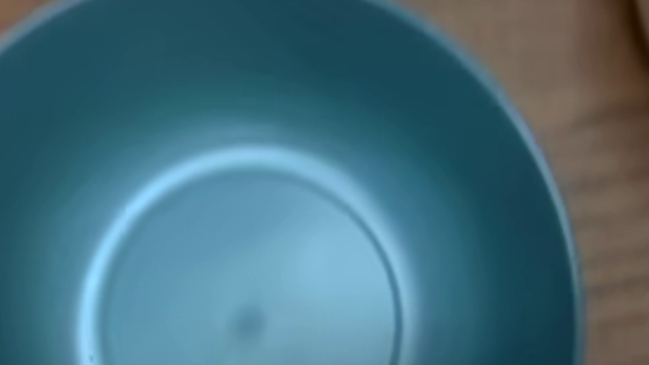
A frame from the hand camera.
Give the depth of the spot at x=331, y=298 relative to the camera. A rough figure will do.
23 centimeters.
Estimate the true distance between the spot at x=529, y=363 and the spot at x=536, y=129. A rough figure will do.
8 centimeters.
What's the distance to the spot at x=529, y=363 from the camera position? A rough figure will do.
18 centimeters.
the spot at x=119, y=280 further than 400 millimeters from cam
No.
